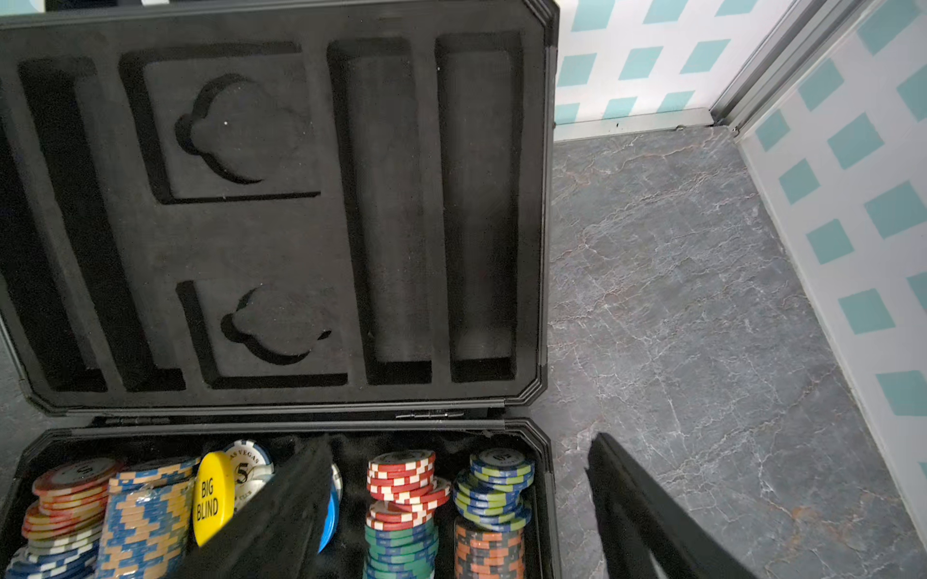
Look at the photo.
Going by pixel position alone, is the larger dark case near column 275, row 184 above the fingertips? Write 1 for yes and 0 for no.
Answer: 1.
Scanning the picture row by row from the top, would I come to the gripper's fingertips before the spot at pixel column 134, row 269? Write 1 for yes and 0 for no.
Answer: 0.
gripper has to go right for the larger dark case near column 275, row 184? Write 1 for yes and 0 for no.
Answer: 0
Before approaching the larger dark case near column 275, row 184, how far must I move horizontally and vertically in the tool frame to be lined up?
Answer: Go 4.1 inches left and 2.0 inches up.
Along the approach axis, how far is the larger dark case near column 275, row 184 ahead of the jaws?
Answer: That'd be 4.8 inches.
